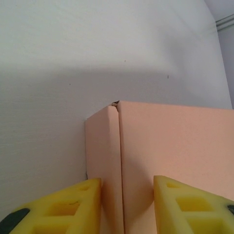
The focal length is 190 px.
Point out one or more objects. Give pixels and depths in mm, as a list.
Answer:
- box [186, 141]: 115 mm

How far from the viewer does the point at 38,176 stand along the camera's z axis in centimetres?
9.8

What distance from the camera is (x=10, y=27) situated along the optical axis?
100 mm

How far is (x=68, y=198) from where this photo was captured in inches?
2.83

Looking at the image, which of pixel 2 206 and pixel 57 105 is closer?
pixel 2 206

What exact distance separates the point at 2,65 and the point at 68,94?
3.9cm

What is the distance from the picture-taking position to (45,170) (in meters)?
0.102

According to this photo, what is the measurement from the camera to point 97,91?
0.471 ft

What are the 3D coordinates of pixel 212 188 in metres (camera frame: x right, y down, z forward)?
(0.061, 0.046, 0.120)

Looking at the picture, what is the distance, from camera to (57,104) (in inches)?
4.50

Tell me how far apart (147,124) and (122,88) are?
2.94 inches

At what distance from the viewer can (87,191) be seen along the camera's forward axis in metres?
0.076

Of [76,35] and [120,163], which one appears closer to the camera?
[120,163]

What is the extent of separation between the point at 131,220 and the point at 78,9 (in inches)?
5.62

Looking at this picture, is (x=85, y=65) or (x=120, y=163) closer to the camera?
(x=120, y=163)

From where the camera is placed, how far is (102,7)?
0.167 meters

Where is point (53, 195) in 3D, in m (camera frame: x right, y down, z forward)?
(-0.025, 0.030, 0.074)
